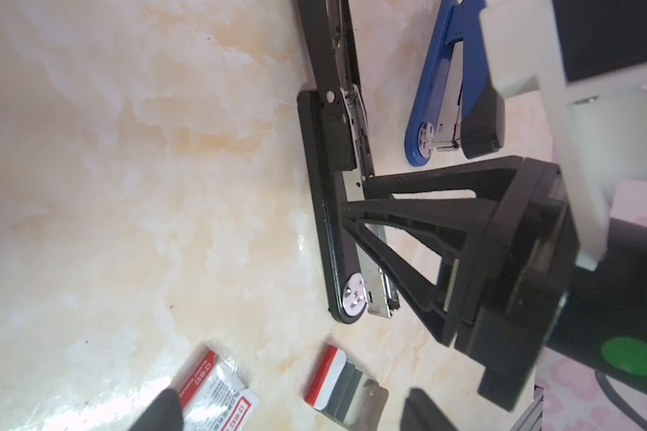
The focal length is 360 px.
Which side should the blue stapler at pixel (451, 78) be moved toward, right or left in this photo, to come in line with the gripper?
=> left
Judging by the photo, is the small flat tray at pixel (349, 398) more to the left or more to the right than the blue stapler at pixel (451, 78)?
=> left
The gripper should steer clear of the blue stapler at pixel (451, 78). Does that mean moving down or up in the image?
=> down
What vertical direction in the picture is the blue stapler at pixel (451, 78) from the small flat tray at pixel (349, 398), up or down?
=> up
